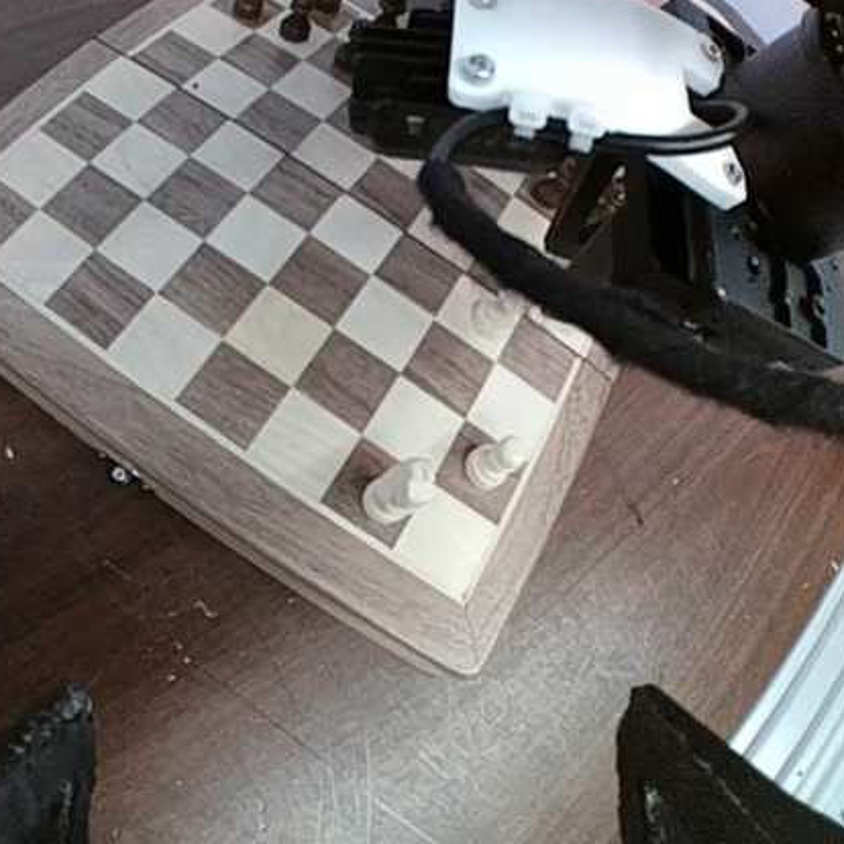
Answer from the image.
1. How far left/right must the TCP travel to sit in line with the chessboard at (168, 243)? A rough figure will do. Tell me briefly.
Roughly 0.07 m left.
2. In this image, how far are the gripper's fingertips from the cream-white pawn at (404, 488)? A rough figure will do. Tell me briefly.
Approximately 0.13 m.
3. How far should the fingers shift up or down, in the wrist frame, to be in line with the chessboard? A rough figure will do. Answer in a sentence.
The chessboard is 0.03 m up.
4. What's the approach-axis offset to the chessboard from the fingertips? A rough figure will do. Tell me briefly.
About 0.19 m along the axis.
